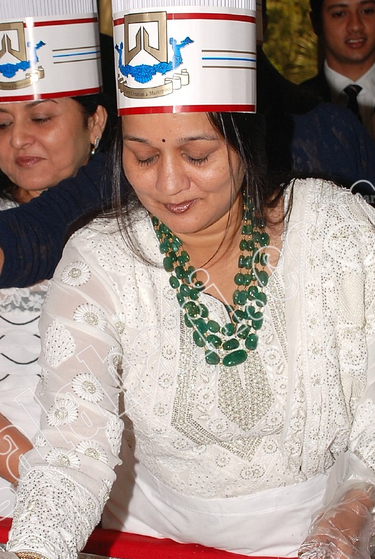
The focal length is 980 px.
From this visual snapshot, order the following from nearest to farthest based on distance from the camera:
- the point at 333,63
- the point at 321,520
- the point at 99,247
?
the point at 321,520, the point at 99,247, the point at 333,63

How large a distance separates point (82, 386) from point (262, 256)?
1.10 ft

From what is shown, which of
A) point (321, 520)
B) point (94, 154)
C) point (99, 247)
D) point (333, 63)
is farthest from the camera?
point (333, 63)

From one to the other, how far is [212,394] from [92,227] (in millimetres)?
317

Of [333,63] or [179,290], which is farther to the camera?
[333,63]

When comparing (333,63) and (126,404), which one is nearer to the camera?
(126,404)

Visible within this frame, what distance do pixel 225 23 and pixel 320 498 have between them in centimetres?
74

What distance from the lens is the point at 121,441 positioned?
5.32 ft

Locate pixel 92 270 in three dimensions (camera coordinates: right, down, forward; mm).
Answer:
(-142, -13, 1452)

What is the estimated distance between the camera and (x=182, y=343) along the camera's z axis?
4.80ft

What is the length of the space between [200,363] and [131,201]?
0.90 ft

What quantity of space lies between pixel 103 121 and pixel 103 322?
25.3 inches

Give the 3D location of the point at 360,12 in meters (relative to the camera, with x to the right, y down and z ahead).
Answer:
(0.55, -0.84, 3.12)

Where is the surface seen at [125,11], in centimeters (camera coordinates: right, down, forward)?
(-9, -38, 139)

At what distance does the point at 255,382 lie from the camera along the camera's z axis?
1452mm

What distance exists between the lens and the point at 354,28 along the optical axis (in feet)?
10.2

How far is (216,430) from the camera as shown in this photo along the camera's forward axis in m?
1.47

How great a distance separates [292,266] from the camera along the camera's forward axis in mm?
1452

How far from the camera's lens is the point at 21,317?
1.82 meters

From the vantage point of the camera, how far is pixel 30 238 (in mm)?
1642

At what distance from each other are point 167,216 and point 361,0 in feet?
6.64

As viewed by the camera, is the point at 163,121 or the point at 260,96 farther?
the point at 260,96

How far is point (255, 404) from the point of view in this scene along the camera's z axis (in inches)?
57.3
